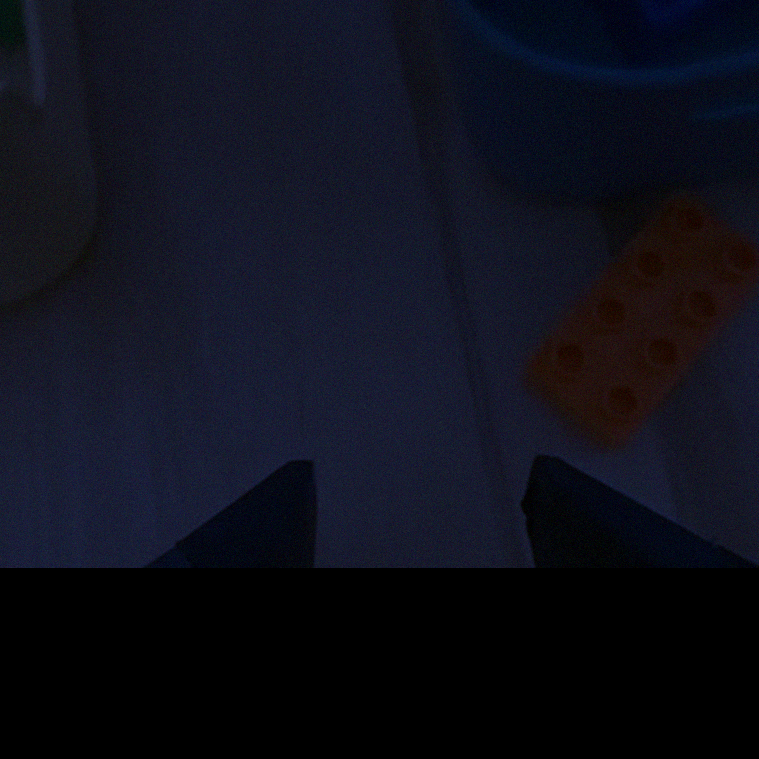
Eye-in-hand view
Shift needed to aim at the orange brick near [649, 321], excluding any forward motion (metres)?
Correction is 0.066 m to the right and 0.008 m up.
